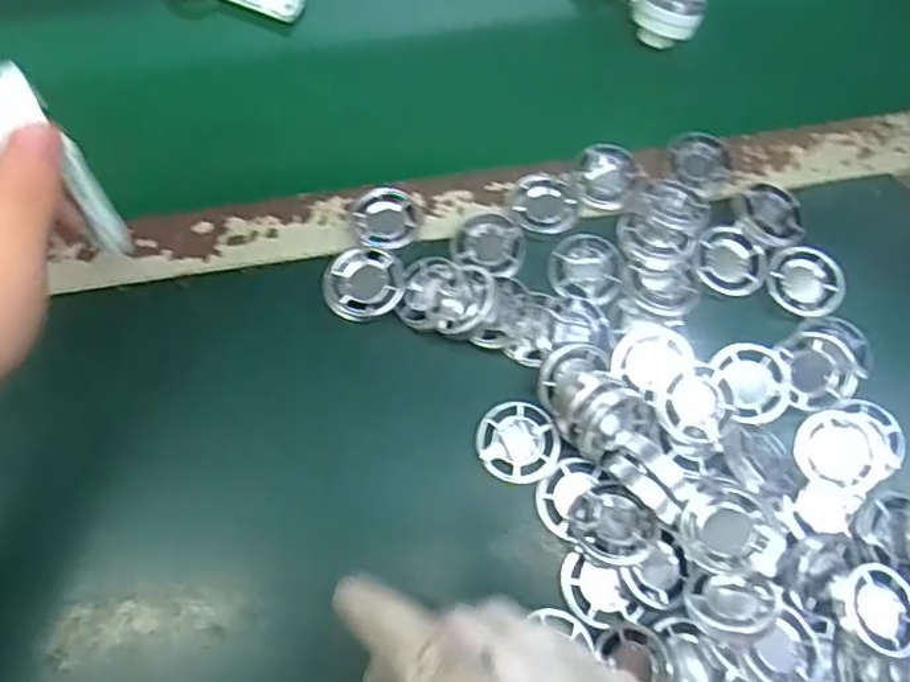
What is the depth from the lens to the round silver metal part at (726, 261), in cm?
39.4
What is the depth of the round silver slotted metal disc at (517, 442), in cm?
36.6
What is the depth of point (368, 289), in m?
0.38
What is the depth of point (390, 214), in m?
0.41
